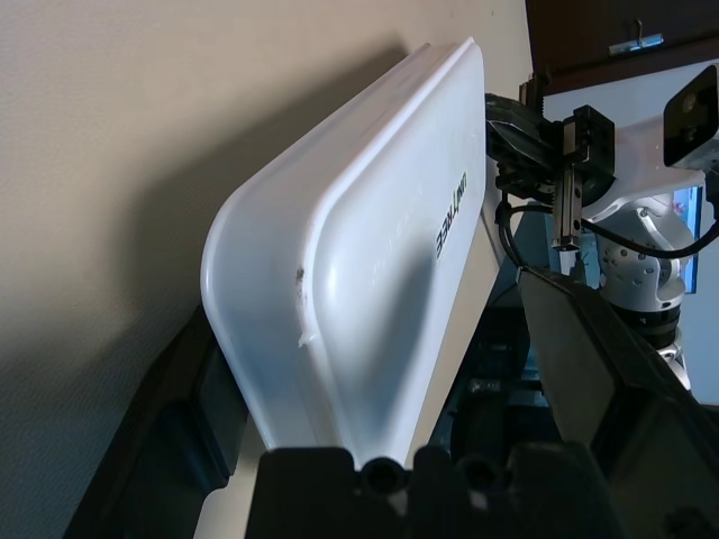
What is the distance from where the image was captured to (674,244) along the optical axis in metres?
0.32

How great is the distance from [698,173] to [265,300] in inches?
10.40

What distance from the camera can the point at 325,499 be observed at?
6.3 centimetres

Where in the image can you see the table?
[135,170]

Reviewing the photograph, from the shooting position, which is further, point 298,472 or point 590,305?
point 590,305

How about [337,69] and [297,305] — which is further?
[337,69]

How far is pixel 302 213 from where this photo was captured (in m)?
0.08

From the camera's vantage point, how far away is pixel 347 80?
0.17 metres

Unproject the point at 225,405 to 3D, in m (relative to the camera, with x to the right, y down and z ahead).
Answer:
(-0.027, 0.027, 0.089)

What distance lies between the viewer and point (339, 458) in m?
0.07

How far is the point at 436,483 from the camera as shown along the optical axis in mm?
64

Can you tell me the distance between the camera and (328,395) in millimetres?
82

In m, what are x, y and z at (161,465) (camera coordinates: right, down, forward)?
(-0.033, 0.032, 0.073)

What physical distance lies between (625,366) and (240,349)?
69 mm

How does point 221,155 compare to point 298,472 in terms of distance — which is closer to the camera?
point 298,472

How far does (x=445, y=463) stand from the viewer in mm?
66

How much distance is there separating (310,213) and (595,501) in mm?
61

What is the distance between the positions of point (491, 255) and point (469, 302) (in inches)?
3.16
